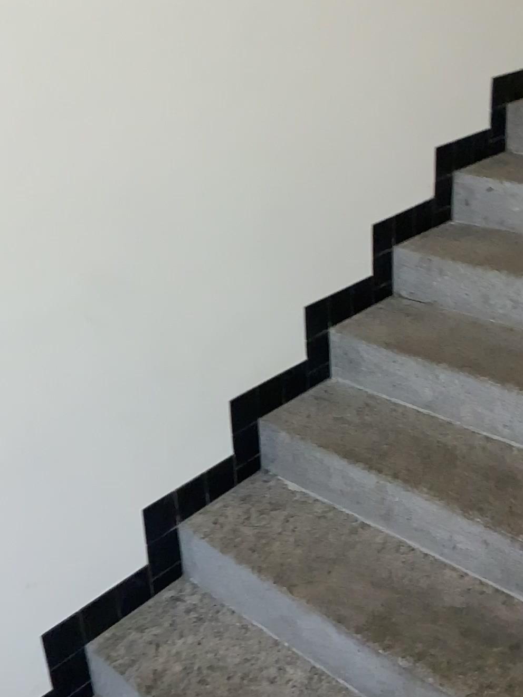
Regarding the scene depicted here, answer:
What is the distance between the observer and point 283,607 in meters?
1.86

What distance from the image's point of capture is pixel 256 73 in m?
1.87

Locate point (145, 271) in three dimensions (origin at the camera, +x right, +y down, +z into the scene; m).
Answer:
(-0.25, -0.17, 1.79)

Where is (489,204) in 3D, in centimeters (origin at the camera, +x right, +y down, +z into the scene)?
(67, -43, 249)

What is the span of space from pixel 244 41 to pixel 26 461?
1.01 metres

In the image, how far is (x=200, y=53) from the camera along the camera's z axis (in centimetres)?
174

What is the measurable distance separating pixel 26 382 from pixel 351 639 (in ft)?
2.72

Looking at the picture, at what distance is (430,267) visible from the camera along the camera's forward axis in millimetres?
2357

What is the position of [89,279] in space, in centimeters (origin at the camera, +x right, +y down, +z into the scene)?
(-35, -14, 168)

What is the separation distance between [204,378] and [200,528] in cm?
37

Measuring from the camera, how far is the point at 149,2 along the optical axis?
1.61m

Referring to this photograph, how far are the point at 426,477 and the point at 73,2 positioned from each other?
1242mm

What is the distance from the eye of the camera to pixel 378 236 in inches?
94.0

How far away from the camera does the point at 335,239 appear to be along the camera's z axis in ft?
7.40

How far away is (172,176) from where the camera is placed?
5.83ft

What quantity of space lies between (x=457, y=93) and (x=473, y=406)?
1.01 m

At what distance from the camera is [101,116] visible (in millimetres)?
1602

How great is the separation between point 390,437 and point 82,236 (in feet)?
3.00

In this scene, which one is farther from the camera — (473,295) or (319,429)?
(473,295)
